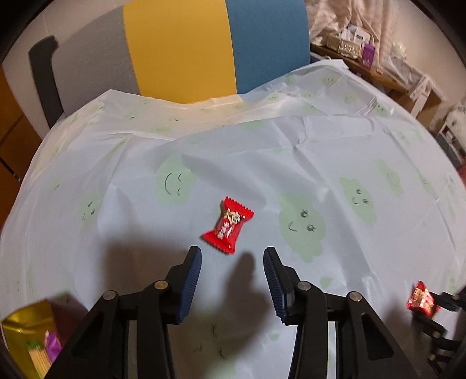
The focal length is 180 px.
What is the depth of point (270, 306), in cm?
12.6
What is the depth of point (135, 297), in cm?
6.6
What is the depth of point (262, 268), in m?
0.143
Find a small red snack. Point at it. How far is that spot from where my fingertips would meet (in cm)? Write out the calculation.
Where the fingertips would meet: at (230, 250), depth ≈ 13.1 cm
Small red snack: at (235, 215), depth ≈ 15.6 cm
Ahead = object depth − fingertip depth = 15.6 − 13.1 = 2.5 cm
Right of the fingertips ≈ 0.4 cm
Down from the fingertips ≈ -2.5 cm
Straight-line distance = √(ahead² + right² + down²) = √(2.5² + 0.4² + (-2.5)²) = 3.6 cm
